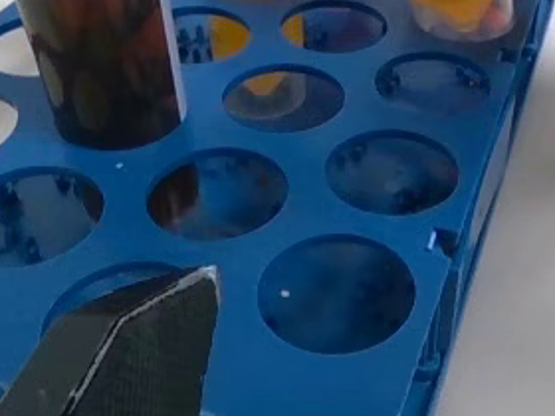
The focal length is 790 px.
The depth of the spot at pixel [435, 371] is 6.5 inches.
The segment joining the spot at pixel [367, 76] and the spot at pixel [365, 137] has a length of 0.9 inches.
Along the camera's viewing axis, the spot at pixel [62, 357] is 3.0 inches out.
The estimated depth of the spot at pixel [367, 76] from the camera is 7.7 inches.
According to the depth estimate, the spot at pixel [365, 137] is 7.1 inches from the camera.
